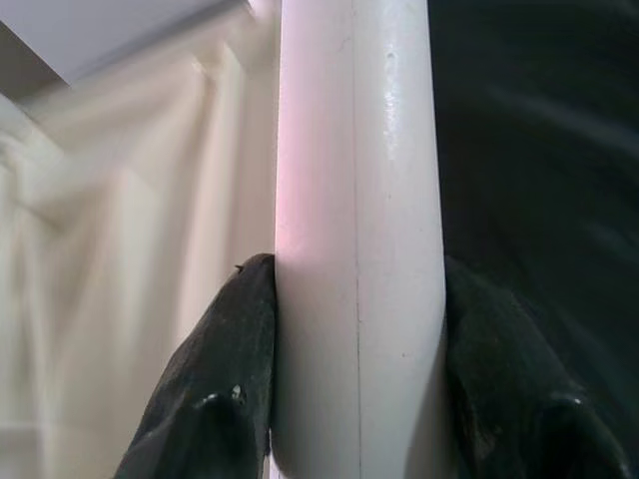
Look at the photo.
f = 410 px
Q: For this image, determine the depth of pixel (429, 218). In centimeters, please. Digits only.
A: 7.5
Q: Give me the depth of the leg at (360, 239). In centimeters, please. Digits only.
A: 7.0
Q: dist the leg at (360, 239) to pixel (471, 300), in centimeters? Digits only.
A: 2.2
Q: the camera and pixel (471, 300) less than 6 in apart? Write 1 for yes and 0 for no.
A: 1
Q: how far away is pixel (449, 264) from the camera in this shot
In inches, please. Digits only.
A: 3.1
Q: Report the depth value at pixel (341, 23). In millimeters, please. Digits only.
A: 80
